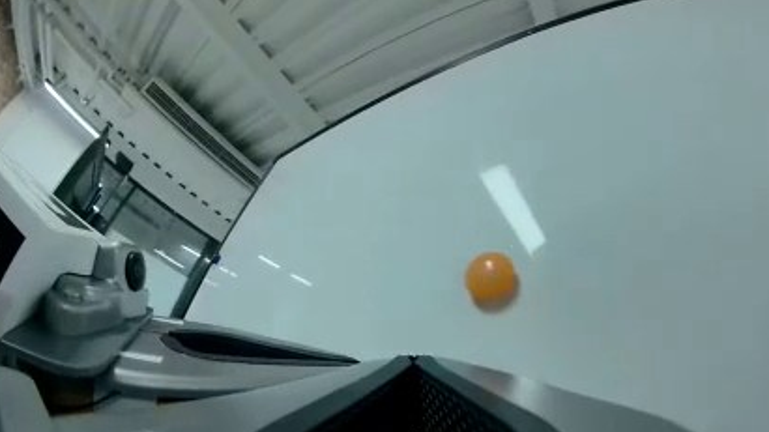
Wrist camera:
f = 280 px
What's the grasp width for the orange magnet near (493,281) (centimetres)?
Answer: About 3.0 centimetres.
